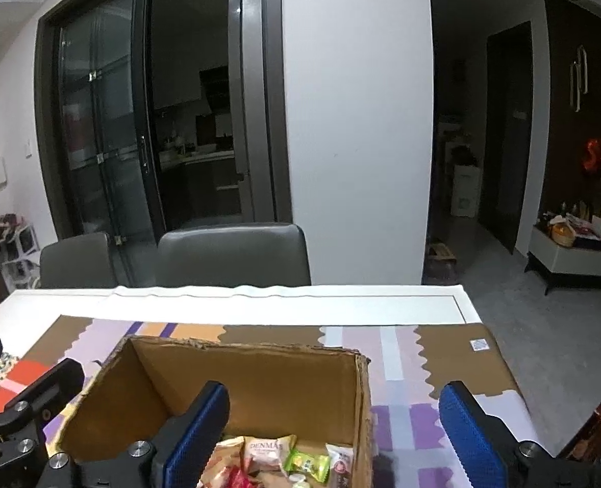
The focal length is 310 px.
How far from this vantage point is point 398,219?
4.331 feet

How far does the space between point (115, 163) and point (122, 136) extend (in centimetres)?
16.4

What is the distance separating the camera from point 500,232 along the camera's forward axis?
8.471ft

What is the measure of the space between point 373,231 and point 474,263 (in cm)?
133.1

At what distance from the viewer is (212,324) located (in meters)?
0.539

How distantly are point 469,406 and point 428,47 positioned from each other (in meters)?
1.341

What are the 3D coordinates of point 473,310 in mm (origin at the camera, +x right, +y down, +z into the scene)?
(318, 115, 507)

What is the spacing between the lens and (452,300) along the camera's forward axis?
54.6 centimetres

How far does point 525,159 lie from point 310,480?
2.703 meters

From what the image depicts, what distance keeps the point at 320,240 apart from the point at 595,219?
2.100 m

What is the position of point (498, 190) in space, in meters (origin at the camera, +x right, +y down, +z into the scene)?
(1.909, -0.605, 2.642)

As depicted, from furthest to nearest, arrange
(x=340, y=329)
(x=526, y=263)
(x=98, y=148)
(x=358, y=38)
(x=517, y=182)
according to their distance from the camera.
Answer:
(x=517, y=182), (x=526, y=263), (x=98, y=148), (x=358, y=38), (x=340, y=329)

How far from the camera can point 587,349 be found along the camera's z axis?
3.795 feet

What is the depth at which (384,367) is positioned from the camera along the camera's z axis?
404mm

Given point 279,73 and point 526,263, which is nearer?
point 279,73

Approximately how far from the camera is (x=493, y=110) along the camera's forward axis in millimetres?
2546

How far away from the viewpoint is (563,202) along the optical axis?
174.4cm

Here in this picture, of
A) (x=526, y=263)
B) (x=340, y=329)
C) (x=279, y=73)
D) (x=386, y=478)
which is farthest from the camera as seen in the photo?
(x=526, y=263)

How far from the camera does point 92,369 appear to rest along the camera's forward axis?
43.5 cm

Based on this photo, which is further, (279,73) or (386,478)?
(279,73)

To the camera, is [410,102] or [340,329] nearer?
[340,329]

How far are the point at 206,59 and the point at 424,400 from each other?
147.30 inches

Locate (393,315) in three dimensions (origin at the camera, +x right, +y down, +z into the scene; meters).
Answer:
(0.161, 0.122, 0.518)
